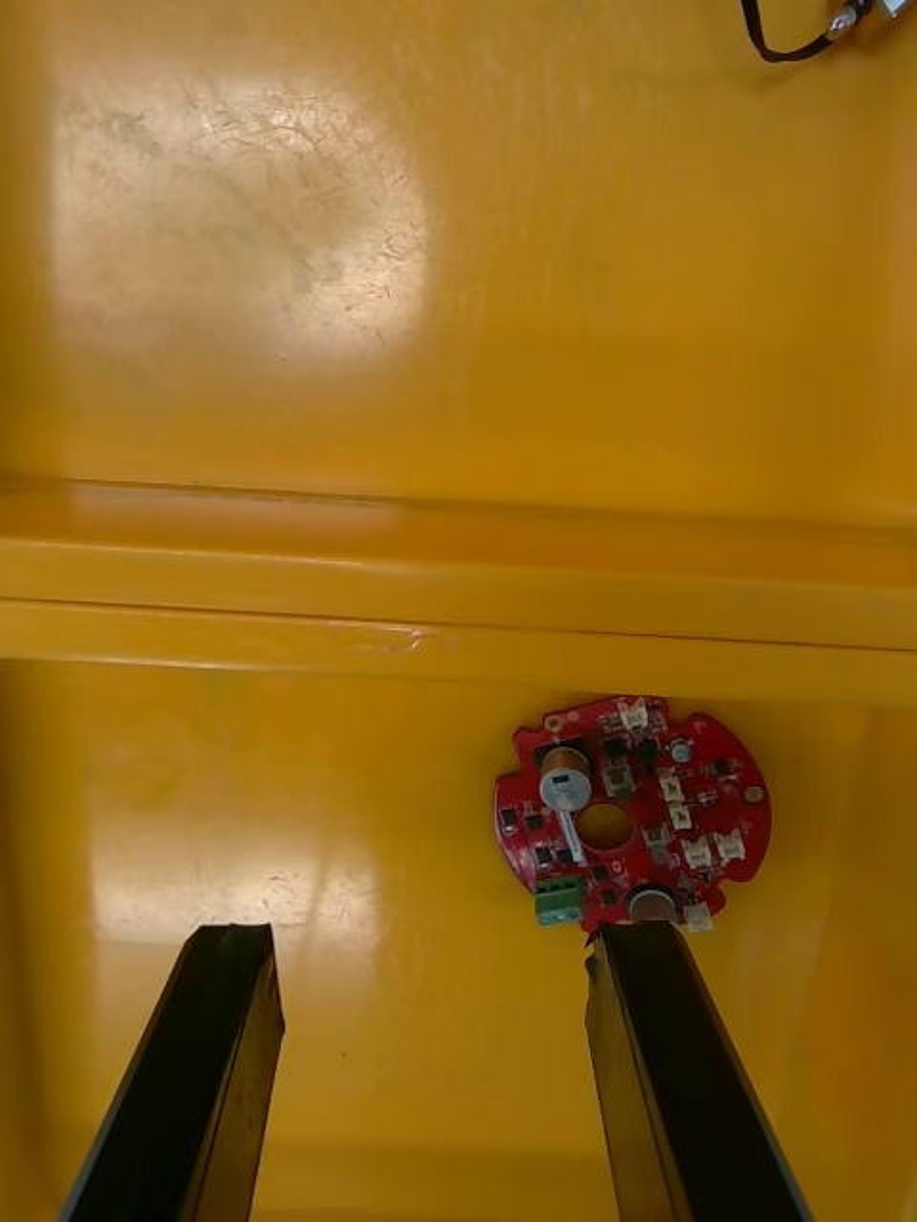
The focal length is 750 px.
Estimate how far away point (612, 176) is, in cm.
21.1
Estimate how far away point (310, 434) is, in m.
0.231
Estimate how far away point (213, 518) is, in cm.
20.7
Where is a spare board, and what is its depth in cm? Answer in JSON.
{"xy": [629, 816], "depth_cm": 25.5}
